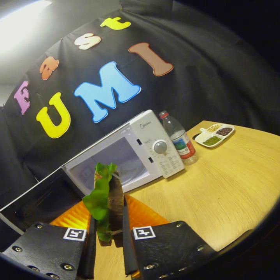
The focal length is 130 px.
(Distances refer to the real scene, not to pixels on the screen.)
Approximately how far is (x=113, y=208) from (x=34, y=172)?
1.172m

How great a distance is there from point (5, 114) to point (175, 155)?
1.568 meters

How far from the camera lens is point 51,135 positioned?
0.758m

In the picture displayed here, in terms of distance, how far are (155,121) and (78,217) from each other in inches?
12.55

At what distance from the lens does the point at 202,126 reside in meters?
0.638

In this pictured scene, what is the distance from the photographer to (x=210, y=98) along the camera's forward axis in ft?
2.160

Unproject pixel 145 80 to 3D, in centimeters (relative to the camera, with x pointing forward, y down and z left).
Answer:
(65.6, -38.4, -5.3)

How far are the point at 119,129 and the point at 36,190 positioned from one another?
0.312 metres

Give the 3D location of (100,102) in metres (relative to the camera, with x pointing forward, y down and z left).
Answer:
(0.696, -0.255, 0.222)

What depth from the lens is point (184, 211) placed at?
23.6 centimetres

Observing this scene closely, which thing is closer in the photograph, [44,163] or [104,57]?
[104,57]

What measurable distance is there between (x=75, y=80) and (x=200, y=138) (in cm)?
81.7

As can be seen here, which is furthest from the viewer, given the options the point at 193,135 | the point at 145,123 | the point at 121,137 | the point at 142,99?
the point at 142,99

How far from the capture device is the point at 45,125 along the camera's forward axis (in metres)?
0.743

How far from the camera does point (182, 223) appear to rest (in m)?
0.069

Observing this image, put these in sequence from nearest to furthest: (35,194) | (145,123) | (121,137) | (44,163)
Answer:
1. (35,194)
2. (145,123)
3. (121,137)
4. (44,163)

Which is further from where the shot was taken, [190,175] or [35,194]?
[190,175]

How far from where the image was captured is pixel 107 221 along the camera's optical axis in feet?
0.280

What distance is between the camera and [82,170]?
460 mm

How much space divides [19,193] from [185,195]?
45.35 inches

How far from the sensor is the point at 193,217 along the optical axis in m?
0.204

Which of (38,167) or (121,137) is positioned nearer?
(121,137)

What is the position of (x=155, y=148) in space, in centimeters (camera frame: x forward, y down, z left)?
(37.1, 2.9, -4.8)
